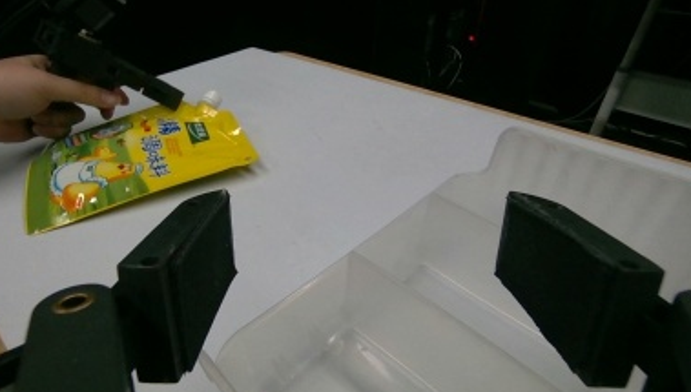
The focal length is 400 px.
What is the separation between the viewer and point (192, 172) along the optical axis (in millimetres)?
362

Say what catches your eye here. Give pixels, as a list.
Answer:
- clear plastic tray [454, 283]

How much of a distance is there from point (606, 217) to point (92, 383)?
0.261 meters

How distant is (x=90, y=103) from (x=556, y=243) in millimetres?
440

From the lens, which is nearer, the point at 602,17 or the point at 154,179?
the point at 154,179

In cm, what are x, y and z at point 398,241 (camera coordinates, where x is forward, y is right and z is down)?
(24.9, 3.3, 2.8)

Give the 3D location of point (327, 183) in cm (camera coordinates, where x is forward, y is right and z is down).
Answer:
(36.9, -1.7, -1.2)

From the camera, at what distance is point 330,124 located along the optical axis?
467mm

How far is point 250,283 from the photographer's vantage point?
0.271 m

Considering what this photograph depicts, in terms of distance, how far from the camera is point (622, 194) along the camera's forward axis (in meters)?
0.225

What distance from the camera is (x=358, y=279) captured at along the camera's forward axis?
212 millimetres

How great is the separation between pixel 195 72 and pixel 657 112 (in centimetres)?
152.4

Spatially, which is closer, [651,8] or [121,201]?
[121,201]

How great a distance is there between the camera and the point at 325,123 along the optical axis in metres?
0.470

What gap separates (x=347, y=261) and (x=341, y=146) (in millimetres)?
228

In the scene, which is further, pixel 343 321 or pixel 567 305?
pixel 343 321

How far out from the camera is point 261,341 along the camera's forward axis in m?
0.186

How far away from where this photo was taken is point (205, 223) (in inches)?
3.21
